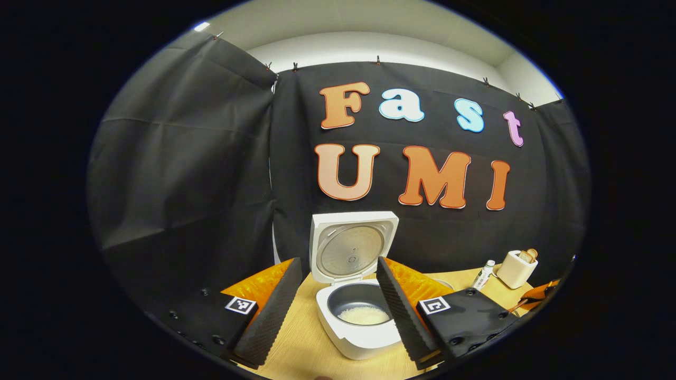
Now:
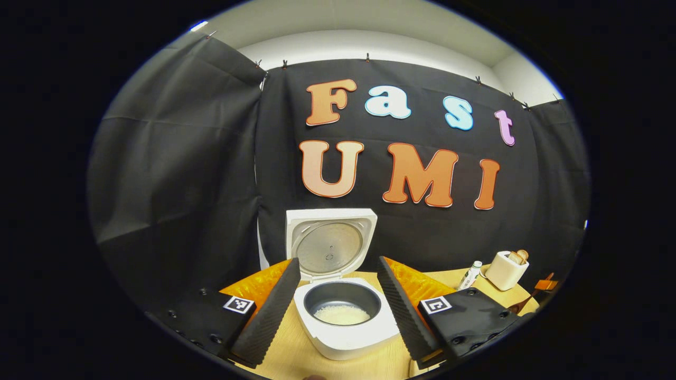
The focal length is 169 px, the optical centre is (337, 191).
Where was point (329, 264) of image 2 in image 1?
[351, 266]
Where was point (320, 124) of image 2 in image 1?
[335, 128]
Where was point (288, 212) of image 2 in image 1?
[315, 216]
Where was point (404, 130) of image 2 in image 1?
[418, 133]
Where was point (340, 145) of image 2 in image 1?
[356, 149]
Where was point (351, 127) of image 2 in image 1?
[366, 131]
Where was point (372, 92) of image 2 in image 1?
[385, 95]
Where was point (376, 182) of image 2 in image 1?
[392, 185]
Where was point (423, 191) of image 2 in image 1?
[438, 193]
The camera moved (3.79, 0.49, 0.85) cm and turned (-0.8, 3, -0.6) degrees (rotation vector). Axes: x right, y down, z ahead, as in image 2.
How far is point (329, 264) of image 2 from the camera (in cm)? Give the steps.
In image 1: (351, 266)
Lens distortion: too large to triangulate
Depth ≈ 43.5 cm
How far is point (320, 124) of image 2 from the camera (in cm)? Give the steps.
In image 1: (335, 128)
Lens distortion: too large to triangulate
Depth ≈ 83.3 cm
